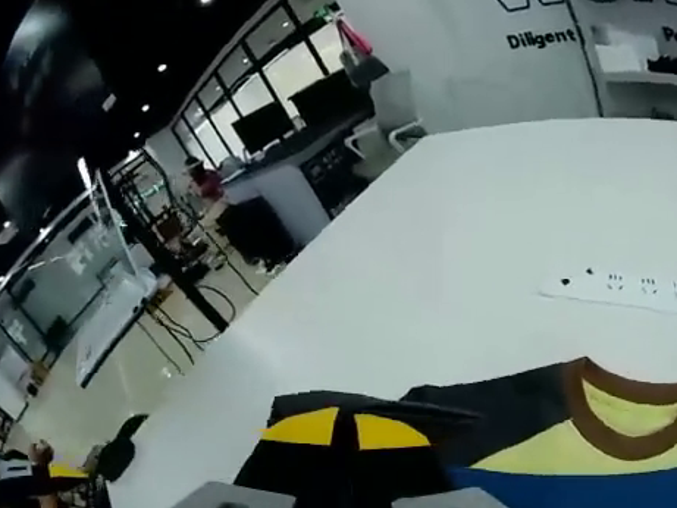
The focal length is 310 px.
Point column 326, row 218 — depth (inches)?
84.8 in
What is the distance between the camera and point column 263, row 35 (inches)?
126.8 in
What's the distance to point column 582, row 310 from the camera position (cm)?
23.3 cm
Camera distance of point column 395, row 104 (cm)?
192.3 cm
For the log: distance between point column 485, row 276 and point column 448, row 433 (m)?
0.197 m
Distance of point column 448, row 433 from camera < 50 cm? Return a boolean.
true
